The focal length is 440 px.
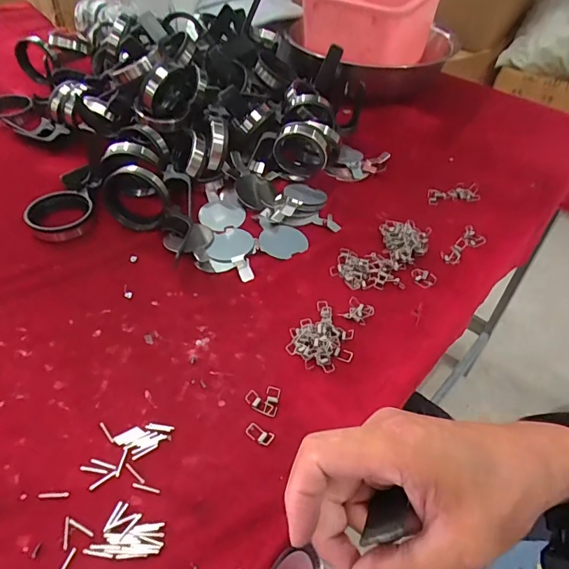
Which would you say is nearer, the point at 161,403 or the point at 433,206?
the point at 161,403

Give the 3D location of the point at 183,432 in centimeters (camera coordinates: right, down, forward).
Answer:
(-8.0, 11.7, 34.9)

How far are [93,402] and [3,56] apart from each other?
2.917 feet

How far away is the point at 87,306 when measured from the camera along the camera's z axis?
43.6cm

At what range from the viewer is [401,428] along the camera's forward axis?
213mm

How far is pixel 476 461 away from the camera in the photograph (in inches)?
8.21

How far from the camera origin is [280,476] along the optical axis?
1.060 feet

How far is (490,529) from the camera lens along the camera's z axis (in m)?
0.202

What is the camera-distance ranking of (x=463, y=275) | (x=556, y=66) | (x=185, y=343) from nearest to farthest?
(x=185, y=343)
(x=463, y=275)
(x=556, y=66)

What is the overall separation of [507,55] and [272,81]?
1601 millimetres

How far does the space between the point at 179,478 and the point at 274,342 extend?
14.1 centimetres

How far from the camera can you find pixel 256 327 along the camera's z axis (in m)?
0.423

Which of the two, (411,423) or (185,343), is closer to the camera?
(411,423)

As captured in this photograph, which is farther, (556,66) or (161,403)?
(556,66)

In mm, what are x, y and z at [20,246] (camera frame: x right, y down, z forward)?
(-301, -43, 502)

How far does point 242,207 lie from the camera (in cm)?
54.1

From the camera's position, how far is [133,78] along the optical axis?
56.4cm

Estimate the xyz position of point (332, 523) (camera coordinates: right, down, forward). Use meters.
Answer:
(0.025, 0.124, 0.229)

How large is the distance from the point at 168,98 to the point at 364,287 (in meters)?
0.368

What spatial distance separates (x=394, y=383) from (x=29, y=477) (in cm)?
29.3

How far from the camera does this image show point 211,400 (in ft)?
1.211

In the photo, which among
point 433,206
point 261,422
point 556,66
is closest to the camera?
point 261,422

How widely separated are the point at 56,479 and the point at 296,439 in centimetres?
17.8
